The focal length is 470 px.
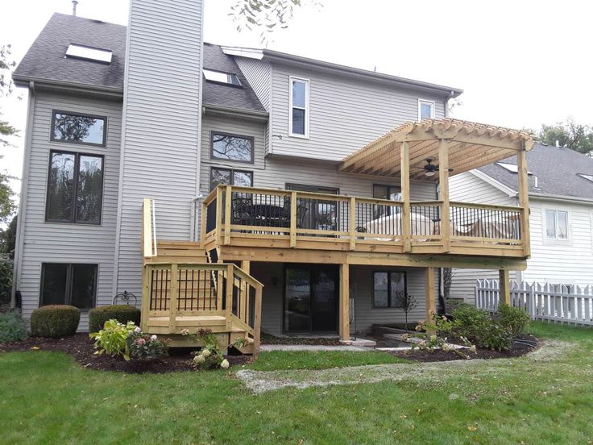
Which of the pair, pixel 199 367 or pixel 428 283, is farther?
pixel 428 283

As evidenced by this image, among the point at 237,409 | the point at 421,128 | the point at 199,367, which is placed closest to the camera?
the point at 237,409

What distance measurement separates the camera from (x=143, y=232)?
9.57 m

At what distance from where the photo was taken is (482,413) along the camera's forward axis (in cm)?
491

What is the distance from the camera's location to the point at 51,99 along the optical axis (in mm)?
10453

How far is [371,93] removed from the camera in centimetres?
1330

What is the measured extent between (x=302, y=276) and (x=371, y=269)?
7.40 feet

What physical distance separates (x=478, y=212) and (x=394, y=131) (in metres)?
2.81

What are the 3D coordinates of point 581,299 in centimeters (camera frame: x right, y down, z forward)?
(705, 191, 1163)

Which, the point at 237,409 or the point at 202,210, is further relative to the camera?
the point at 202,210

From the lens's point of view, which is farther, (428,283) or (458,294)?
(458,294)

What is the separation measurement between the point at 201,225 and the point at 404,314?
646 centimetres

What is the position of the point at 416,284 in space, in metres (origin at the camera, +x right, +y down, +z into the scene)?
(3.52, 1.84, 13.81)

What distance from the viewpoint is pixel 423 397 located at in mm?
5309

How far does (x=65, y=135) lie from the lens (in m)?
10.6

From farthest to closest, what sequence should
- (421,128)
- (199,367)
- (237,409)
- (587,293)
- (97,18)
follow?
(97,18)
(587,293)
(421,128)
(199,367)
(237,409)

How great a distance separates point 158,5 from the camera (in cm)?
1149

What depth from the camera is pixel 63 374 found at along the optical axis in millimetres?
6250

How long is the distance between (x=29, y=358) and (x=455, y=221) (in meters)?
8.62

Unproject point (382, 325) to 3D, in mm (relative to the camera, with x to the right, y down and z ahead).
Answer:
(2367, 2834, 12961)

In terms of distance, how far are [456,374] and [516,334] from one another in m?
4.22

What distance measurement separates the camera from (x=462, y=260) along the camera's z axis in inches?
414

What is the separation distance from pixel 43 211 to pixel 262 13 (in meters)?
8.07
